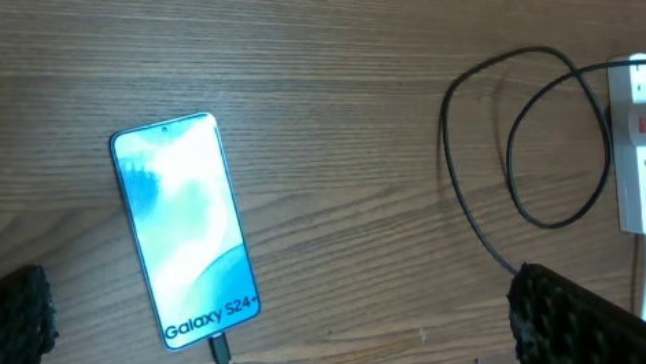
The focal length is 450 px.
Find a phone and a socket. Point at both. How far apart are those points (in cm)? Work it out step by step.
Phone: at (170, 161), depth ≈ 31.5 cm
Socket: at (632, 81), depth ≈ 50.3 cm
Offset in the image plane ≈ 49.1 cm
Depth offset = 50.3 - 31.5 = 18.8 cm
Distance = √(offset in the image plane² + depth offset²) = √(49.1² + 18.8²) = 52.6 cm
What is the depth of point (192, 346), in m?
0.322
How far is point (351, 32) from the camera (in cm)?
38.7
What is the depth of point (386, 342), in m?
0.386
